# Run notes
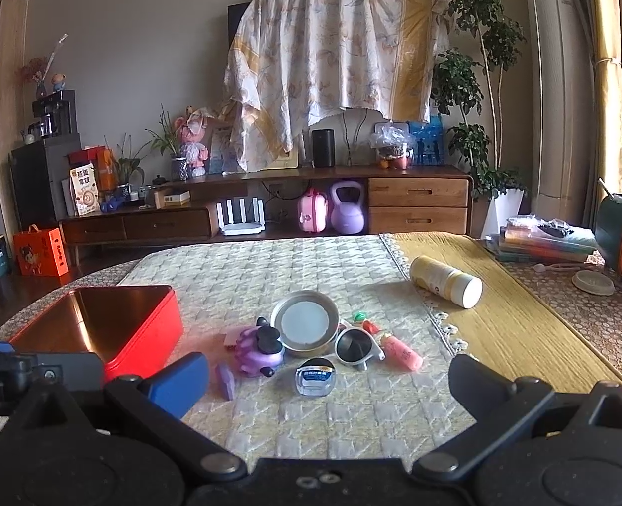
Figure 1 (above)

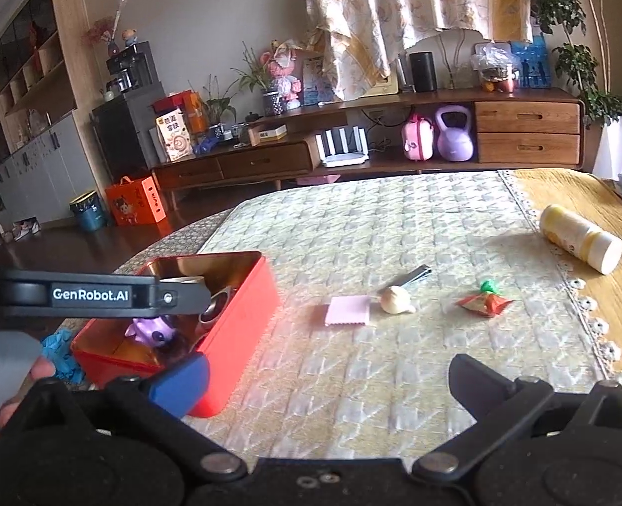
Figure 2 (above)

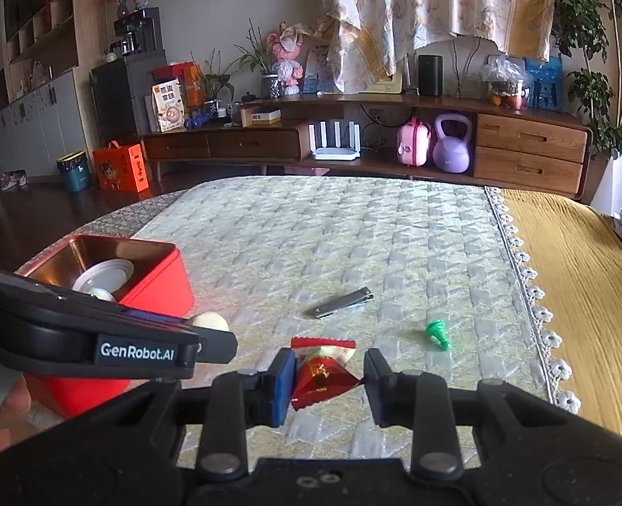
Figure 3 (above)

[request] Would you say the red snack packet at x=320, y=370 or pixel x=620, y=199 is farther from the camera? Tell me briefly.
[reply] It would be pixel x=620, y=199.
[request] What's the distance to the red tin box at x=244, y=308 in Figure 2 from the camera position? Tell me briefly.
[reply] 35.1 cm from the camera.
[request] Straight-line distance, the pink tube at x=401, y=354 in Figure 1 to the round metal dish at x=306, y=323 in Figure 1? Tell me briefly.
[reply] It's about 11.0 cm.
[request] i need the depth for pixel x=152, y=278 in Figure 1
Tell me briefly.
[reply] Roughly 64.4 cm from the viewpoint.
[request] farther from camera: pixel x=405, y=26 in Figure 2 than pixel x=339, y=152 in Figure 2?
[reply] No.
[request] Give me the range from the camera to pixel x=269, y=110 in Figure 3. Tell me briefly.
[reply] Its depth is about 186.0 cm.
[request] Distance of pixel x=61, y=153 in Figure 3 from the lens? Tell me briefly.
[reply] Estimated at 267.8 cm.
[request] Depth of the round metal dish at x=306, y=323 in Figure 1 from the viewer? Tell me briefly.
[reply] I'd say 40.7 cm.
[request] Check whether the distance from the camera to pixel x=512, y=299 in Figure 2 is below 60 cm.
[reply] Yes.
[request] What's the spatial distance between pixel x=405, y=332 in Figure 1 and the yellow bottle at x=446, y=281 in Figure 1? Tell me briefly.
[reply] 10.4 cm
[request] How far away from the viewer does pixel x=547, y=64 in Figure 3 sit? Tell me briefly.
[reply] 132.7 cm, roughly.
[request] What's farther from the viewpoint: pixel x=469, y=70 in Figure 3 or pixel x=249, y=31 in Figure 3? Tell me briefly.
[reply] Pixel x=249, y=31 in Figure 3 sits farther back.
